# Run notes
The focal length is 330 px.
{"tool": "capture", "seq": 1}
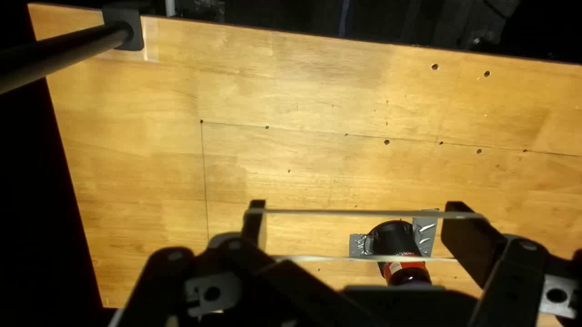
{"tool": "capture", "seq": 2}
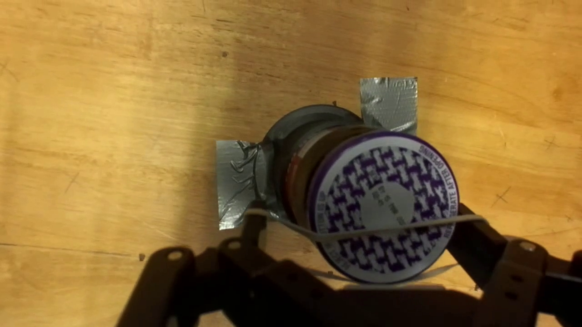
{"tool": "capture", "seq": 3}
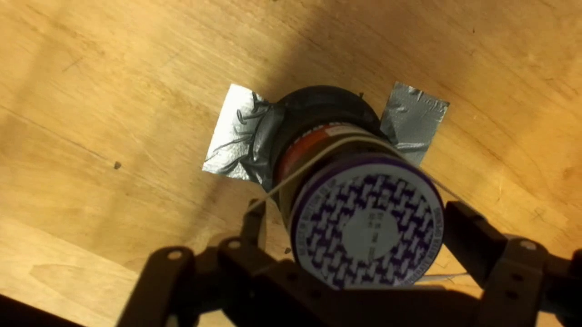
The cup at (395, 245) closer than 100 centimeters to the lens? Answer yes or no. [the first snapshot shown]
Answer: yes
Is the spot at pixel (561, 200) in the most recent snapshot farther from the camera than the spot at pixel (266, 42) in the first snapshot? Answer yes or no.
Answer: no
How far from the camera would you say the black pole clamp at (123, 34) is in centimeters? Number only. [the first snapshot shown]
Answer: 42.9
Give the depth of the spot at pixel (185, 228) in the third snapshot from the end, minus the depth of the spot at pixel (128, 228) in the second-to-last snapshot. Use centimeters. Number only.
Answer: 36.9
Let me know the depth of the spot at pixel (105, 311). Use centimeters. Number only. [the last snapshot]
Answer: 29.0
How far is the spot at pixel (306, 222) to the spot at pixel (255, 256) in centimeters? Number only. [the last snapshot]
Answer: 3.4
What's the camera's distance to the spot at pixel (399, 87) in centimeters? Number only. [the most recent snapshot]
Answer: 25.9
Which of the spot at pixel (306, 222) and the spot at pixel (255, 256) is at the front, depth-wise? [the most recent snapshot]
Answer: spot at pixel (255, 256)
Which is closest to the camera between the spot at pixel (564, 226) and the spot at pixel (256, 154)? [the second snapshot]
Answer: spot at pixel (256, 154)
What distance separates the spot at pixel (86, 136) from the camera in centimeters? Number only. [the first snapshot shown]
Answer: 53.0
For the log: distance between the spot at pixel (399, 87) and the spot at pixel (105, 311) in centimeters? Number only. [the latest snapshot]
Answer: 31.0
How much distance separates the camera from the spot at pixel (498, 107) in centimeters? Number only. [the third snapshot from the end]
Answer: 52.0
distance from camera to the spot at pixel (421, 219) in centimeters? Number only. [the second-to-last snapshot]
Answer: 14.3
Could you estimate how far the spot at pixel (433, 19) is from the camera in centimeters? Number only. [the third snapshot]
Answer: 24.7
